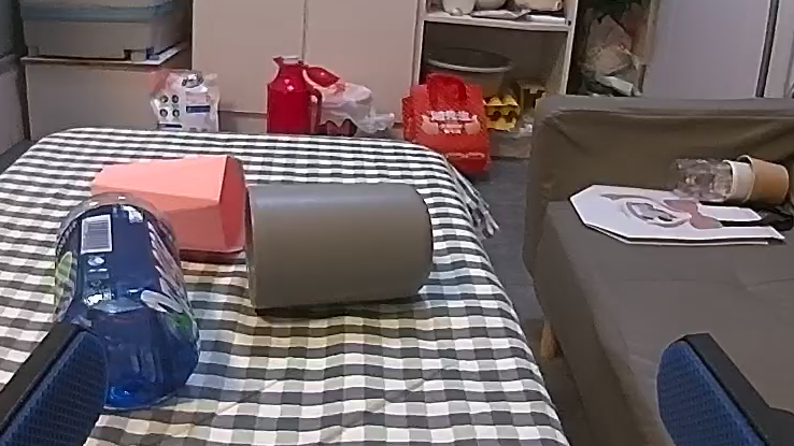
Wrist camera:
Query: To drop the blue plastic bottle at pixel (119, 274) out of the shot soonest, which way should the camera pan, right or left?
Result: Right.
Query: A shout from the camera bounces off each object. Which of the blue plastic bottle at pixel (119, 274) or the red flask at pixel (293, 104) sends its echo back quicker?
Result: The blue plastic bottle.
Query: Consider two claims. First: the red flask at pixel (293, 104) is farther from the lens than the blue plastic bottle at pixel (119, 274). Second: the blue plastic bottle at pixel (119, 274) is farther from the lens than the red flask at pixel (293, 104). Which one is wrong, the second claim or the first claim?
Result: The second claim.
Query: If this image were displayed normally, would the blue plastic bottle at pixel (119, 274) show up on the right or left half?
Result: Left.
